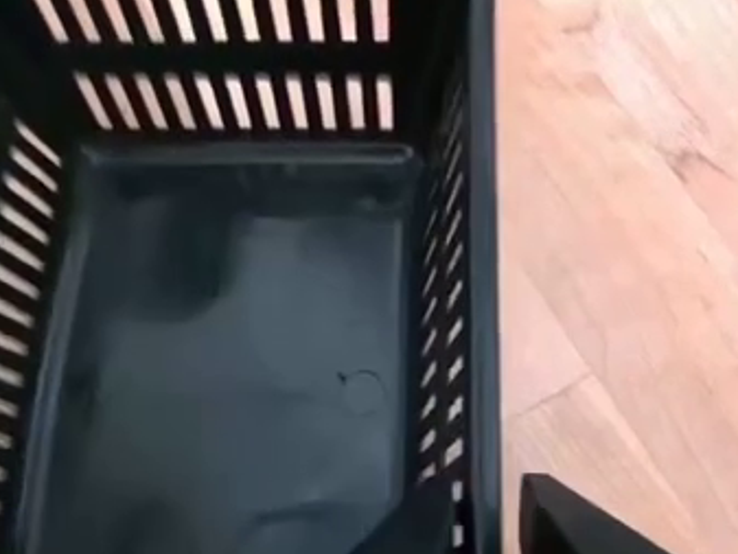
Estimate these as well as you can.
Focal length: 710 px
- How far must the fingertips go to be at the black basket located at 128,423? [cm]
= 8.7
